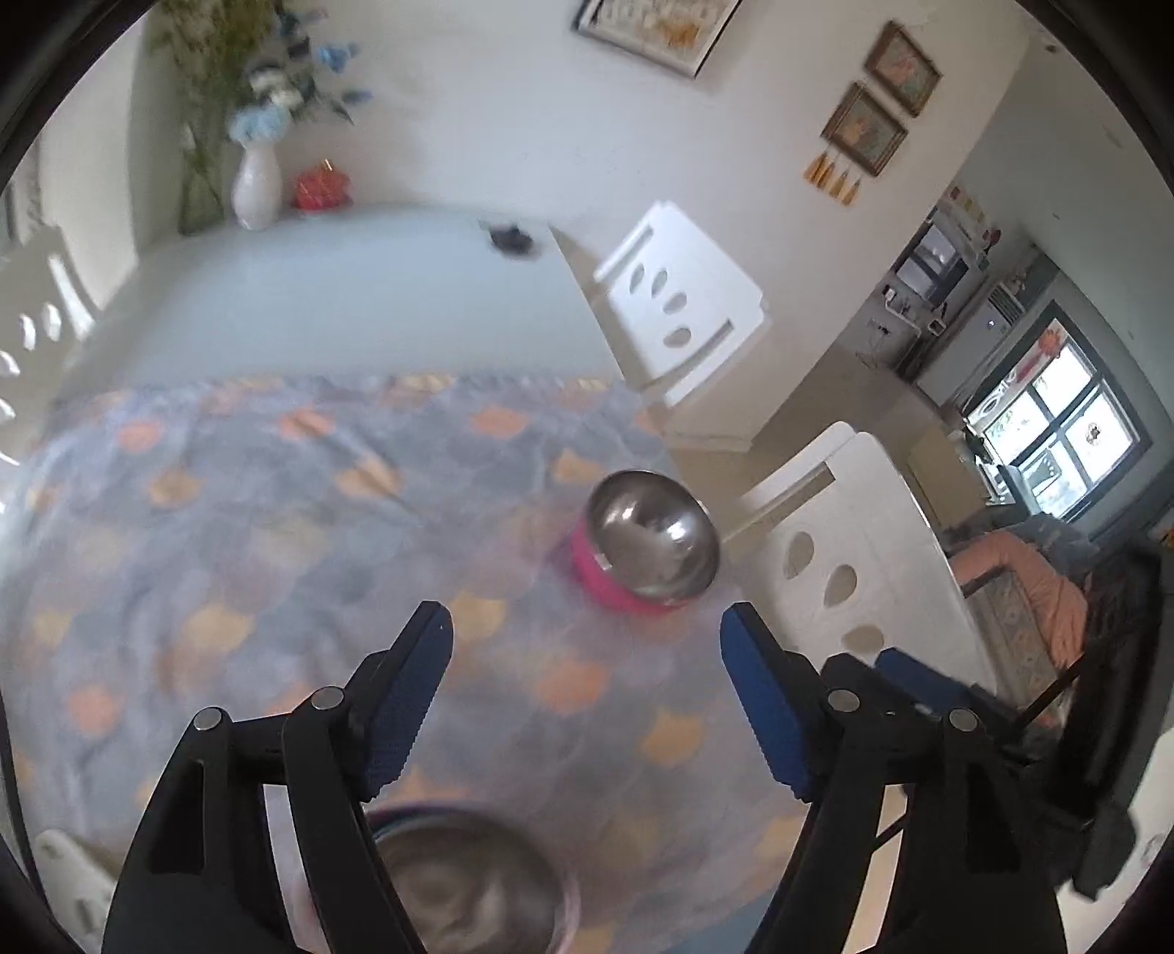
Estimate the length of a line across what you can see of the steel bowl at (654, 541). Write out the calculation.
Actual span ≈ 11.7 cm
Edges: (597, 486), (704, 589)
Span in pixels = √((704 - 597)² + (589 - 486)²) = 149 px
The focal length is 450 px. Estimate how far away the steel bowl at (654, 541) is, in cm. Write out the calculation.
Distance from the camera = focal length · actual span / span in pixels = 450 · 11.7 / 149 = 35.3 cm
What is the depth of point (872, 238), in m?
0.988
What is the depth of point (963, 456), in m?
2.312
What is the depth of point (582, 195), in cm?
78.6
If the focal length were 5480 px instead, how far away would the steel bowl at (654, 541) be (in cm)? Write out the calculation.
Distance from the camera = focal length · actual span / span in pixels = 5480 · 11.7 / 149 = 430.3 cm
